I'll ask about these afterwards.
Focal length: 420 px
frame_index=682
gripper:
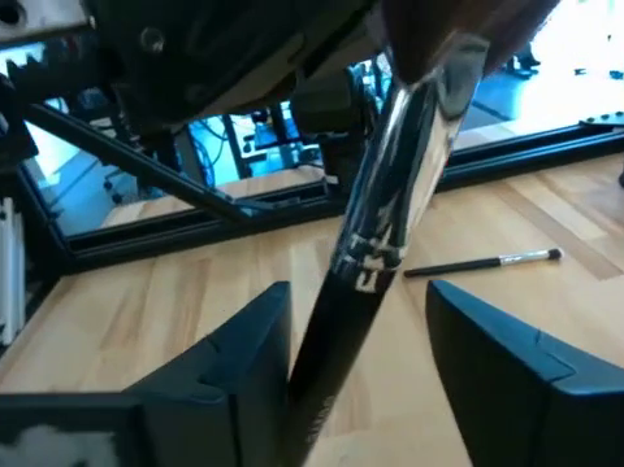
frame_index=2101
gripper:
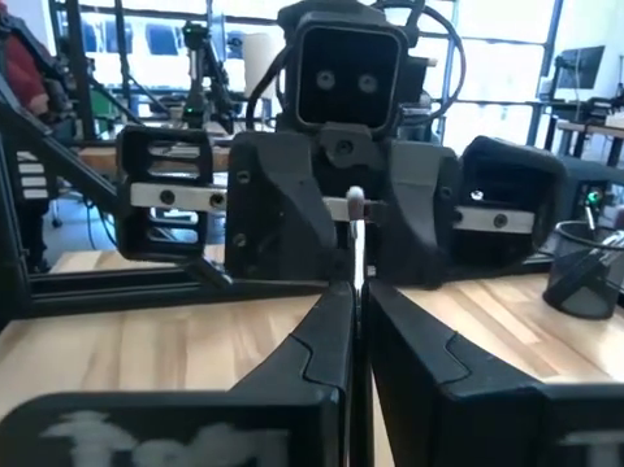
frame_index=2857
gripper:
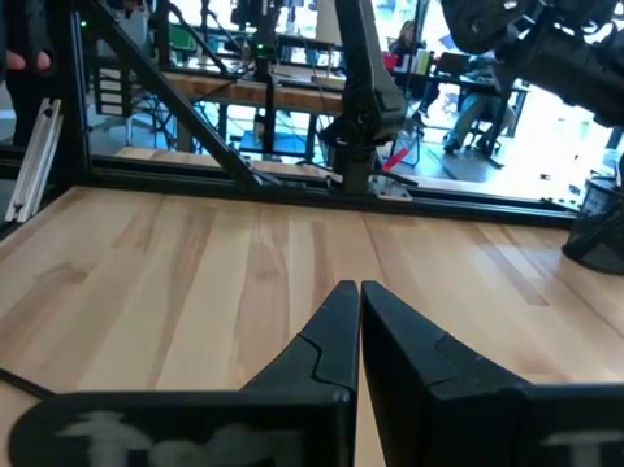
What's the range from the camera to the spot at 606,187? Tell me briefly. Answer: Somewhere near 482 millimeters.
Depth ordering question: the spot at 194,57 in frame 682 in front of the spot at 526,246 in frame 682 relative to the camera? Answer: yes
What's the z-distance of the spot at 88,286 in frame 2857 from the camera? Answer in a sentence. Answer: I'd estimate 357 millimeters.
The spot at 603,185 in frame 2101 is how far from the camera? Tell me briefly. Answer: Around 2980 millimeters.
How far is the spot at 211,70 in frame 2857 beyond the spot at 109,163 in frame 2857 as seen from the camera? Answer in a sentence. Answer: The spot at 211,70 in frame 2857 is 986 millimeters farther back.
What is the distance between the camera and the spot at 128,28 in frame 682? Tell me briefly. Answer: 83 millimeters or so.
